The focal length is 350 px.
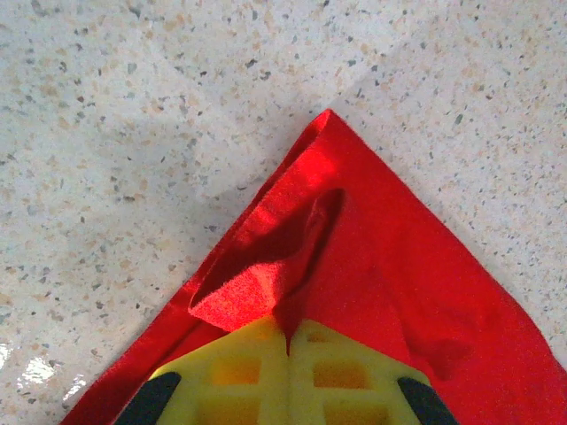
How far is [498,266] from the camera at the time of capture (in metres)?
0.185

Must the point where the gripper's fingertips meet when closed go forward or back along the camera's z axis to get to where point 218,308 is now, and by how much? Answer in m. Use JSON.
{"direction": "forward", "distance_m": 0.029}

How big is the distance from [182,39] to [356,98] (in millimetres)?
69

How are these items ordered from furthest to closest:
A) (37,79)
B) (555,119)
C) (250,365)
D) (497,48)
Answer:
(555,119) > (497,48) > (37,79) > (250,365)

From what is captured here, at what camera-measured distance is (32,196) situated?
106mm

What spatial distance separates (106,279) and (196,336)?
0.037 meters

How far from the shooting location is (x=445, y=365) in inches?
6.85

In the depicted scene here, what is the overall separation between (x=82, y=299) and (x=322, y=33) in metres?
0.130

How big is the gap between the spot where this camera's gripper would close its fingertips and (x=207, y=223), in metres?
0.054

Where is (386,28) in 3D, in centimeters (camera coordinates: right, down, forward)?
(4.2, -7.5, 14.0)

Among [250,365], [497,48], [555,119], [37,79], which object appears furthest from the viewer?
[555,119]

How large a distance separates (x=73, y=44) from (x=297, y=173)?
0.271 feet

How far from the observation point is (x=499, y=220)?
0.591 ft

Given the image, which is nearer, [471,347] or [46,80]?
[46,80]

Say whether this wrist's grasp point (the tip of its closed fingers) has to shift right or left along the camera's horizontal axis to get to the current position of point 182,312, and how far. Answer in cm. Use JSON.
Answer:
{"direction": "left", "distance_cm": 3.8}

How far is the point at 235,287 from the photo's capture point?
4.74 inches

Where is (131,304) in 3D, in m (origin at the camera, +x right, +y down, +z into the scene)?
(-0.054, 0.033, 0.122)

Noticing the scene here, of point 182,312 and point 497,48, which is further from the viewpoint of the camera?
point 497,48

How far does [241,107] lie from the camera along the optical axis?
12.5cm

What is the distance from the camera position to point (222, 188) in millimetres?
127

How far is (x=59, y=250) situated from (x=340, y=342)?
94 millimetres

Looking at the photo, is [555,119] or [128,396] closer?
[128,396]

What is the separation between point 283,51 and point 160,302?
4.03 inches

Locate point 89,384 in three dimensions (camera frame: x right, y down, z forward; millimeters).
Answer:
(-69, 61, 121)

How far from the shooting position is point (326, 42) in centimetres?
13.2

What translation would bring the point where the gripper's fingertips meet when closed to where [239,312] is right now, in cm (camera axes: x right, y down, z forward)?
(-1.7, 0.1, 2.9)

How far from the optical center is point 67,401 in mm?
119
